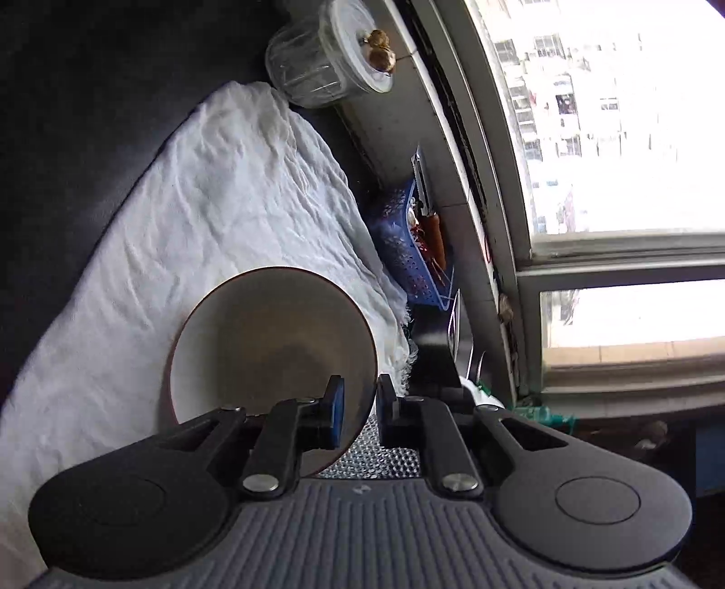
Q1. Does the spot at pixel [275, 167] lie beyond 22 inches of the camera?
A1. No.

Q2. Does the spot at pixel [263, 135] lie beyond 19 inches of the camera?
A2. No.

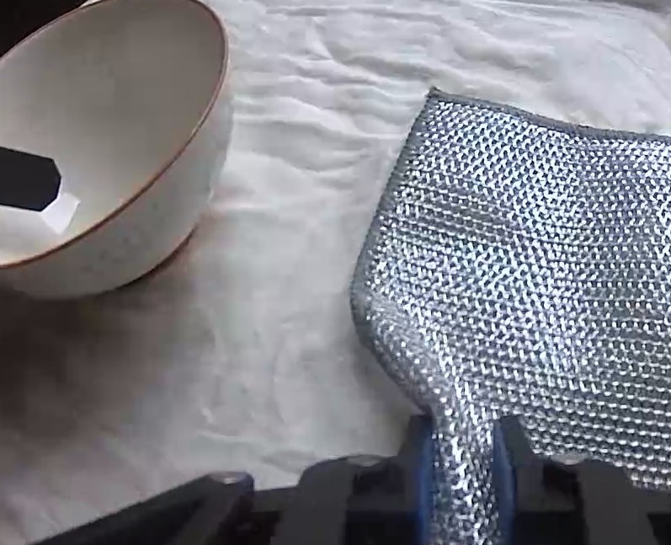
Q3. Does the spot at pixel [584, 309] lie beyond 10 inches of the camera?
A3. No.

Q4. Does the spot at pixel [90, 220] lie beyond 10 inches of the camera?
A4. No.

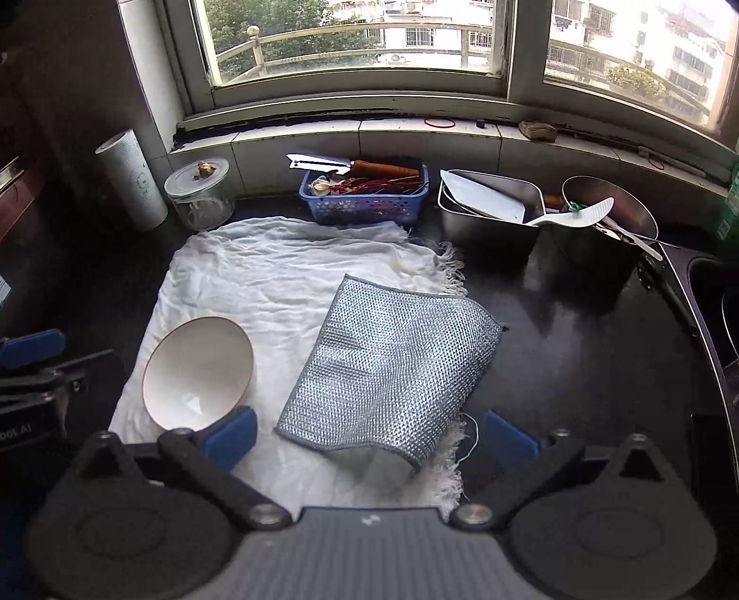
Q5. Does the spot at pixel [66, 347] lie beyond 33 inches of the camera?
A5. No.

Q6. Does the spot at pixel [175, 376] lie beyond 5.7 inches of the camera?
A6. Yes.

